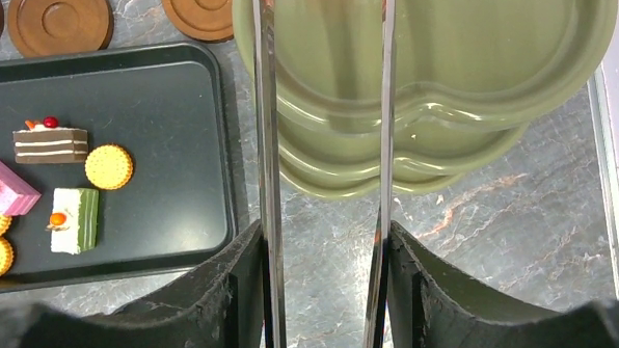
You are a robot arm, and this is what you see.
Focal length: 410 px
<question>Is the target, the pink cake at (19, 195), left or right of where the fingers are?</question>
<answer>Left</answer>
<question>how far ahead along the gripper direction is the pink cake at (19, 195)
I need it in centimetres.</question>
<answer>17.2 cm</answer>
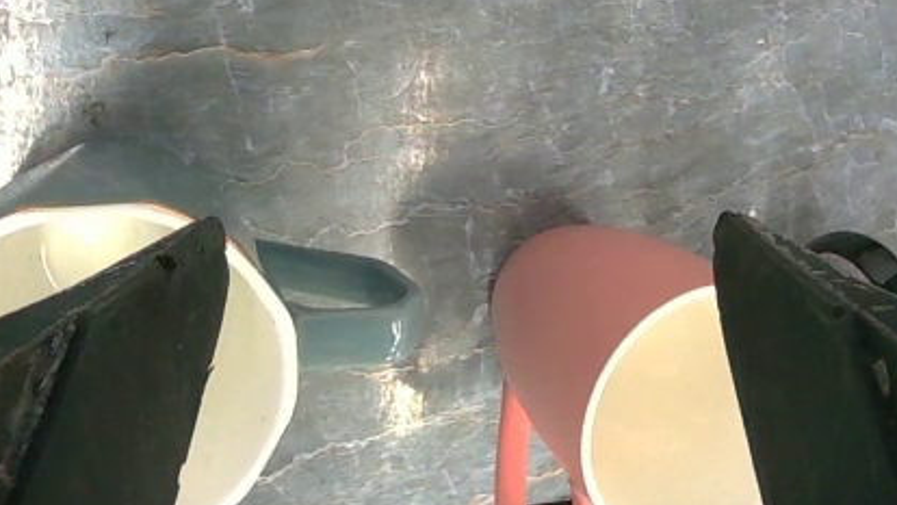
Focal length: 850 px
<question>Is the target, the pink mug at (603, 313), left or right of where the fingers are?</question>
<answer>Right</answer>
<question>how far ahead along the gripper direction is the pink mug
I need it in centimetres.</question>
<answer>3.8 cm</answer>
